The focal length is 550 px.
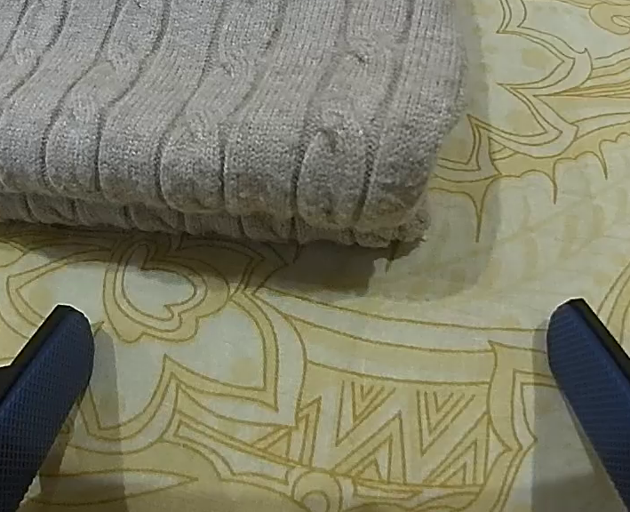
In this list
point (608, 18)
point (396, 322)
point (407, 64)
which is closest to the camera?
point (407, 64)

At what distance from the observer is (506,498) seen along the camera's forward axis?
10.1 cm

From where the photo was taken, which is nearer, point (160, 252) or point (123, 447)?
point (123, 447)

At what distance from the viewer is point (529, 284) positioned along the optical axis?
12.3cm

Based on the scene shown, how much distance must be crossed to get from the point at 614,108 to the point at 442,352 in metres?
0.098

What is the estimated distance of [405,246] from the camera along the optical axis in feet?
0.423

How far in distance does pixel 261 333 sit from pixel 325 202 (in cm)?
3.7

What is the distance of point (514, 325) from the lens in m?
0.119

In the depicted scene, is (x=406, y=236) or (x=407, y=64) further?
(x=406, y=236)

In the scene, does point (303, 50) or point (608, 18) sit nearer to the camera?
point (303, 50)

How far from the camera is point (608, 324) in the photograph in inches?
4.62

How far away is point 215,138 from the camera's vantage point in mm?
95

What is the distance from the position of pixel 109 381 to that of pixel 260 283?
41mm

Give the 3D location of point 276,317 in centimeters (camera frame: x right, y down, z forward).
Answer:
(-0.8, 1.4, 12.1)

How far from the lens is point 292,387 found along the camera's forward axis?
0.114m

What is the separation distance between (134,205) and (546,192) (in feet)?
0.332

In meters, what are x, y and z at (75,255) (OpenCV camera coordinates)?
(-0.059, 0.002, 0.128)

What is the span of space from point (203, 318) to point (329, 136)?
5.3 centimetres

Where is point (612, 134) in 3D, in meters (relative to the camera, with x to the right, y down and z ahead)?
(0.089, -0.033, 0.144)

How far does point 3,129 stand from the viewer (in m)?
0.101

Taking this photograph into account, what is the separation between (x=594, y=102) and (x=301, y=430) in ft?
0.418

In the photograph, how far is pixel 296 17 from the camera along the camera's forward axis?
0.105m

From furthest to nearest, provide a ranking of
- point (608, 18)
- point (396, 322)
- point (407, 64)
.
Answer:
point (608, 18) → point (396, 322) → point (407, 64)
